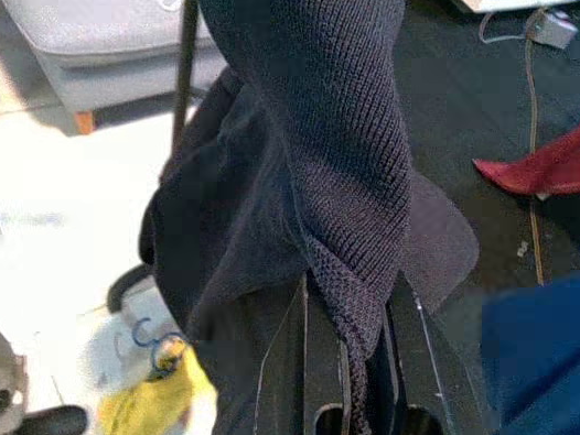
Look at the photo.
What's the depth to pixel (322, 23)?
0.088 m or so.
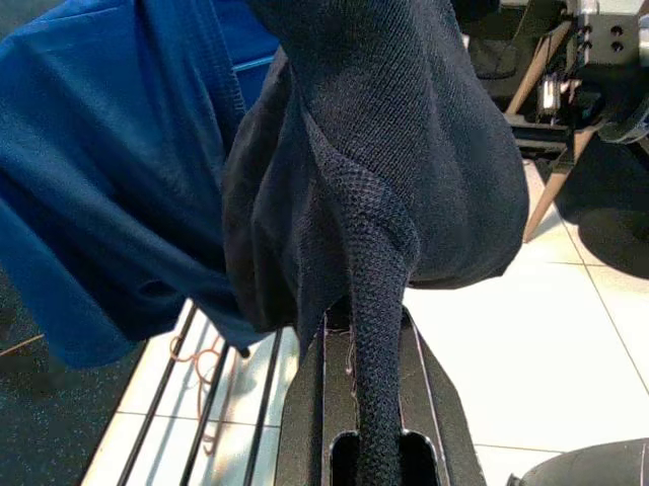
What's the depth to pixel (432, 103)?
0.090 m or so.
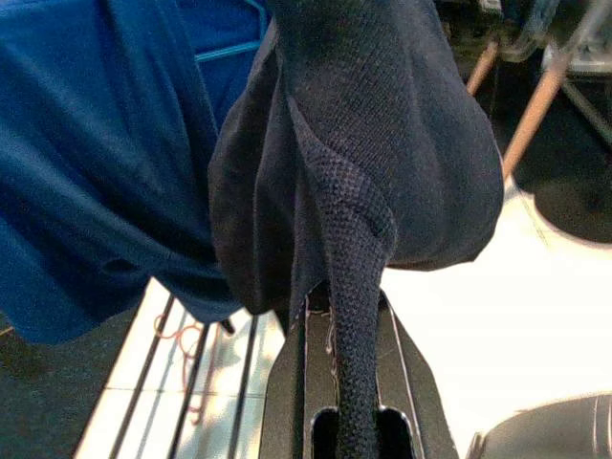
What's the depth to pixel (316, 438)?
0.062 m or so.
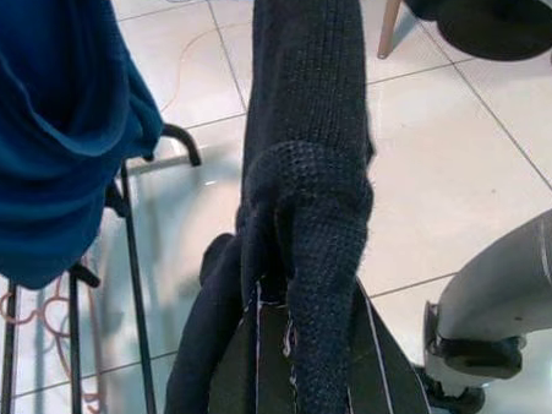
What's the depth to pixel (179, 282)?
0.945 m or so.
